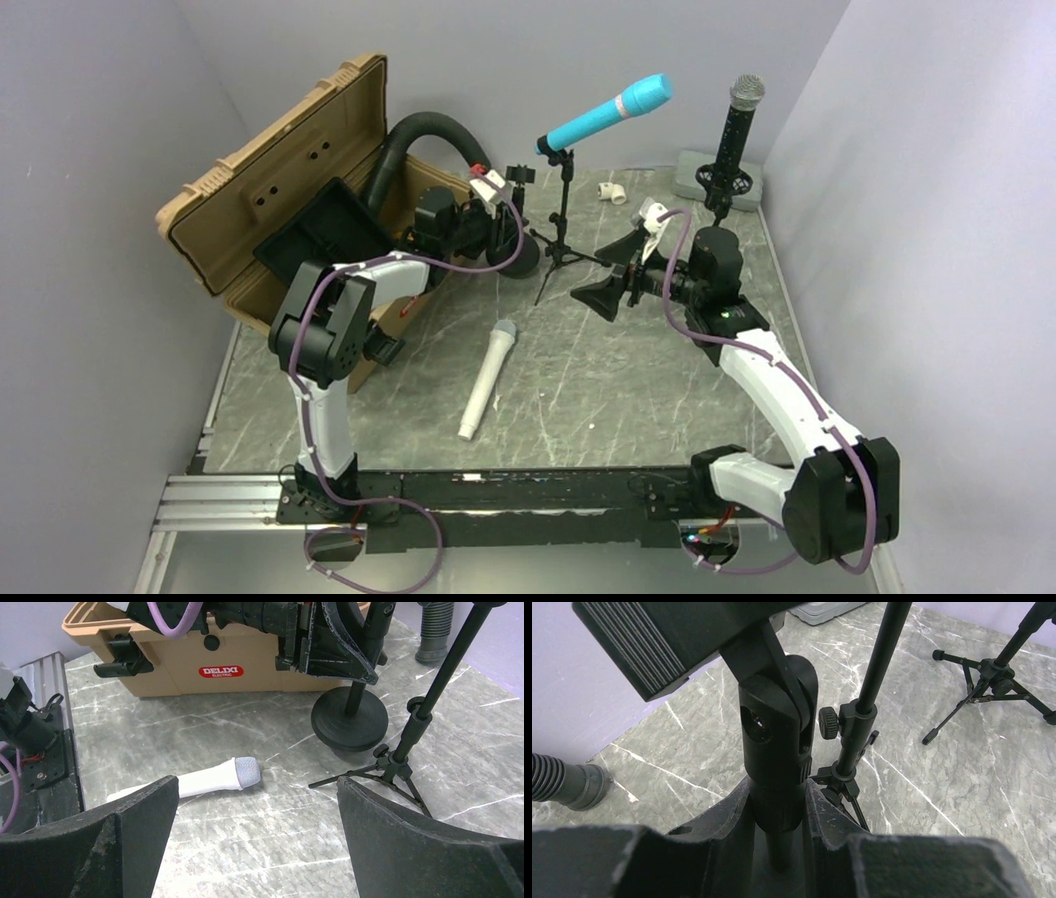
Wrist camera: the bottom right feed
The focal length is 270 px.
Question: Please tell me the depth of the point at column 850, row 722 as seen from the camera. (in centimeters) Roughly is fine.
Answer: Roughly 17 cm

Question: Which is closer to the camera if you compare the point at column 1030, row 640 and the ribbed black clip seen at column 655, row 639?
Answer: The ribbed black clip seen at column 655, row 639

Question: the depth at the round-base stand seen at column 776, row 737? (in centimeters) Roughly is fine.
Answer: Roughly 8 cm

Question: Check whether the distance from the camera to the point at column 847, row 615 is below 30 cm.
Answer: No

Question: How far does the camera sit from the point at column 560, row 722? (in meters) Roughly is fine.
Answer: Roughly 0.30 m

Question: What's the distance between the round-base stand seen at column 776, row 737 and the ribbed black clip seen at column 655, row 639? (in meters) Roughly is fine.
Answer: Roughly 0.04 m

